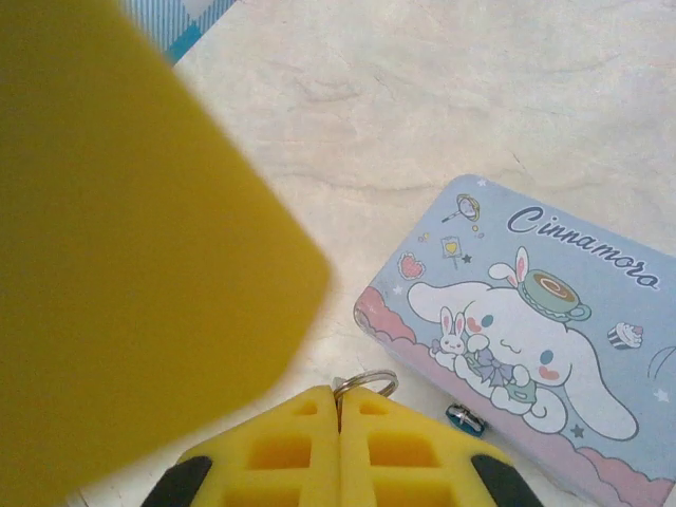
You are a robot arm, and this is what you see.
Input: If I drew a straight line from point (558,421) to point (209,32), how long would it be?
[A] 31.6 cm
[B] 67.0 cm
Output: B
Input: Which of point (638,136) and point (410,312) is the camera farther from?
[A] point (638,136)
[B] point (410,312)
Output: A
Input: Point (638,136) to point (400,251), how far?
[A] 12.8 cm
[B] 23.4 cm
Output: B
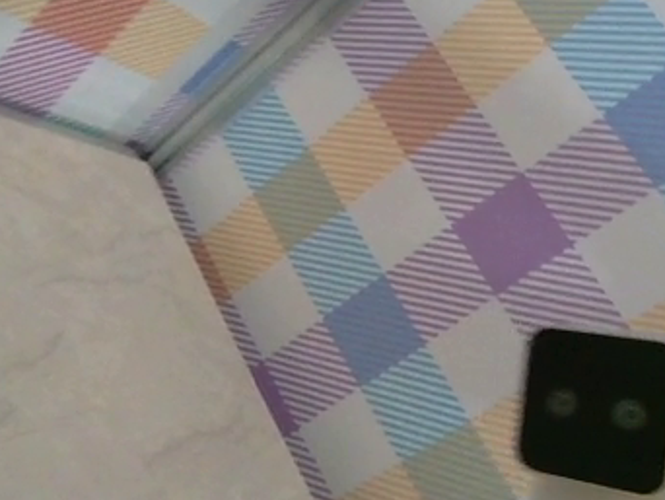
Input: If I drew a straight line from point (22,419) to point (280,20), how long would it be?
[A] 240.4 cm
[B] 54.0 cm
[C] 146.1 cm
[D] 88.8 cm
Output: B
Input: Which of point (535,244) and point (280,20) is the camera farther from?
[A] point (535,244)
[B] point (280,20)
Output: B
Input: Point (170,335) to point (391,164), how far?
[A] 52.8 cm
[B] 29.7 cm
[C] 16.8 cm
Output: B
